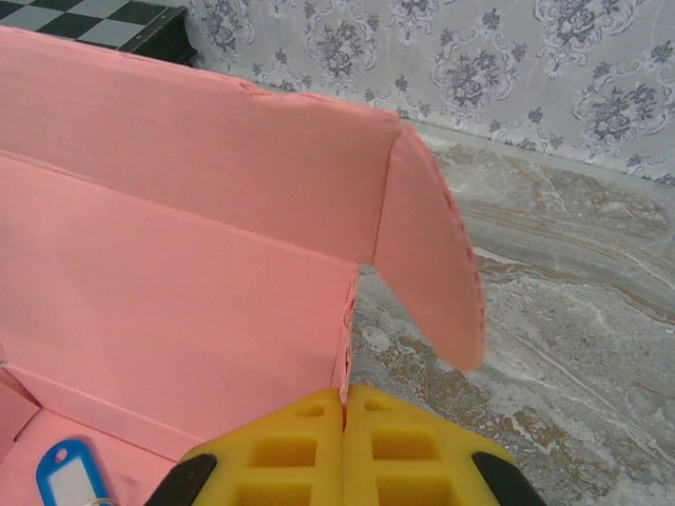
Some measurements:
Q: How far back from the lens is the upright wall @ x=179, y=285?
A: Close to 10.8 cm.
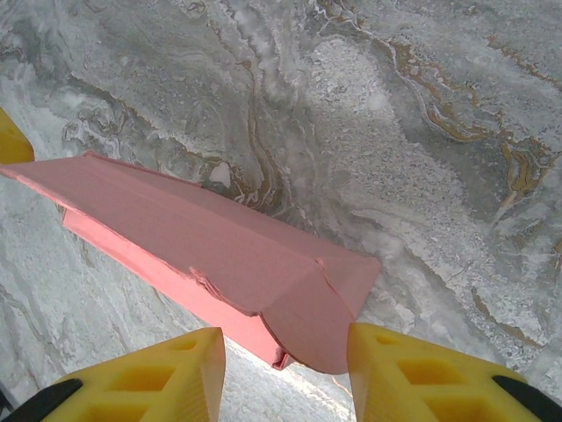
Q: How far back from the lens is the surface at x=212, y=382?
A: Close to 8.2 cm.
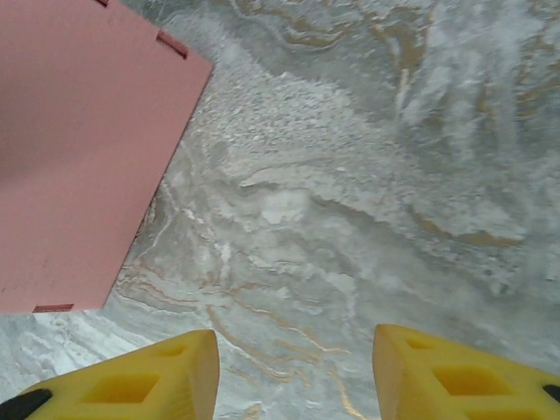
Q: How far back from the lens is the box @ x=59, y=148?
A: Close to 17.0 cm.
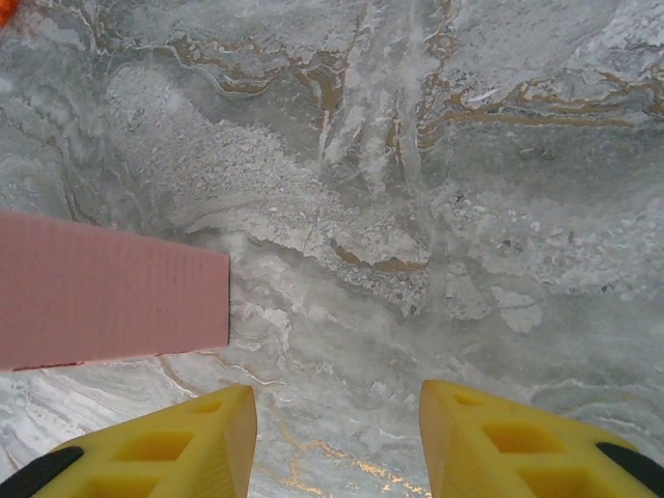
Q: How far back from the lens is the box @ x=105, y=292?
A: Close to 12.4 cm.
